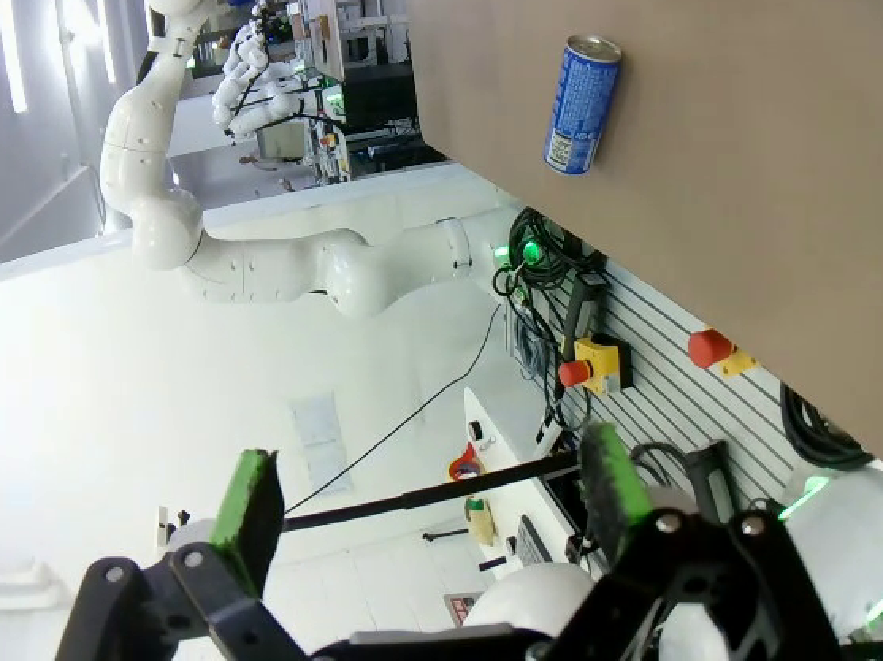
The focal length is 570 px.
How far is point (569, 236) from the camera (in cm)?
91.2
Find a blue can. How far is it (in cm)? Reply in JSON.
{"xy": [590, 67], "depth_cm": 46.0}
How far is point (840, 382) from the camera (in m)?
0.316
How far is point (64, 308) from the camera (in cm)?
174.0
